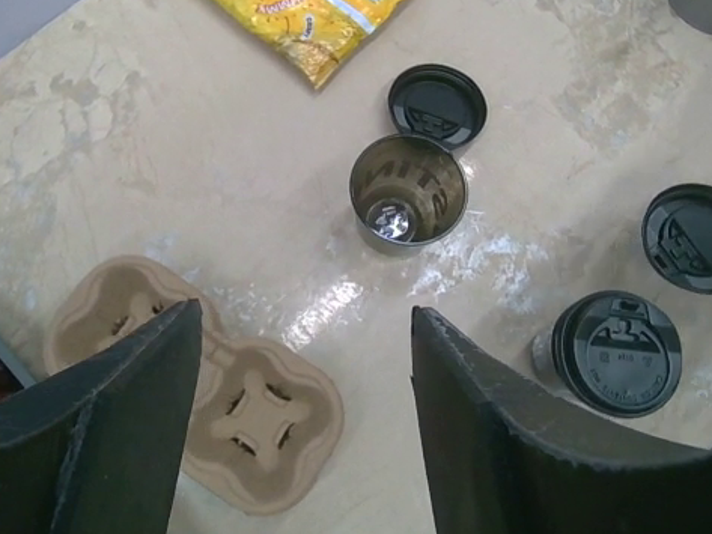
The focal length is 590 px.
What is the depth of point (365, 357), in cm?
49.4
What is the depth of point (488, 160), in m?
0.551
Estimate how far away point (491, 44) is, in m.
0.587
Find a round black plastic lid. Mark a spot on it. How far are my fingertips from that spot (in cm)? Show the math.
Where the fingertips would meet: pixel (303, 317), depth: about 14.8 cm
Round black plastic lid: pixel (435, 103), depth: about 55.6 cm
Ahead = object depth - fingertip depth = 55.6 - 14.8 = 40.8 cm
Right of the fingertips: about 10.2 cm
Down from the fingertips: about -13.5 cm
Straight-line distance = sqrt(ahead^2 + right^2 + down^2) = sqrt(40.8^2 + 10.2^2 + (-13.5)^2) = 44.2 cm
